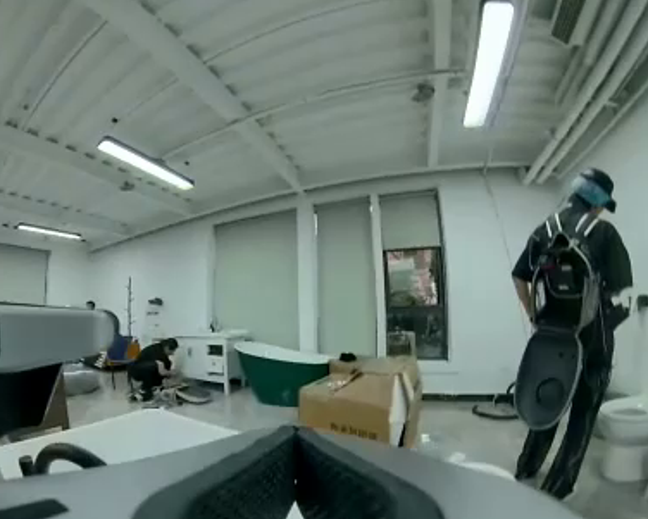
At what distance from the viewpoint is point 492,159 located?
9.025 feet

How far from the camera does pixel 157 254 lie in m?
4.23

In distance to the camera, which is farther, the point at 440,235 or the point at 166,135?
the point at 440,235

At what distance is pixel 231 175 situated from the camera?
3288 millimetres

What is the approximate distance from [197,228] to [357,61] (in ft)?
11.11

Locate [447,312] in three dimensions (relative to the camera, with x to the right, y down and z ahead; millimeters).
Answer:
(1436, 586, 2849)

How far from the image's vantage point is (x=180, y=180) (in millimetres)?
2613

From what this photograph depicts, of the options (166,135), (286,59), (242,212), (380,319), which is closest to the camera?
(286,59)

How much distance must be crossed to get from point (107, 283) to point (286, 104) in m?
5.35

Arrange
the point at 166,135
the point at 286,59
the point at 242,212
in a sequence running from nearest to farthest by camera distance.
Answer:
the point at 286,59 < the point at 166,135 < the point at 242,212

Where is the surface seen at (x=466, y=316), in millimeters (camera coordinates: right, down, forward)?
(1621, 603, 2736)

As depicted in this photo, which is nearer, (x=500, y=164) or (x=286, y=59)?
(x=286, y=59)

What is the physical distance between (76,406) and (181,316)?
206.2 cm

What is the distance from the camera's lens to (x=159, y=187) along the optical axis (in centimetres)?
325.0

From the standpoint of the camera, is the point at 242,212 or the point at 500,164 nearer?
the point at 500,164

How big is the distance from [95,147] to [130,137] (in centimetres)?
47.9

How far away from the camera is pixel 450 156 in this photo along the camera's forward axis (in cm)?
290.7

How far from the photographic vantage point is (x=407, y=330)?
3054 millimetres

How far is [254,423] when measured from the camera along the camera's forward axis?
208.4cm

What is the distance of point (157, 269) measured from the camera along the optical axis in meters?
4.15

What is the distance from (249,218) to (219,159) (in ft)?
3.68

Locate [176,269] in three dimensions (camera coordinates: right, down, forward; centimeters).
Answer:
(-247.6, 12.2, 400.1)

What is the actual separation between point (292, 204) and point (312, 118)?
4.570 ft
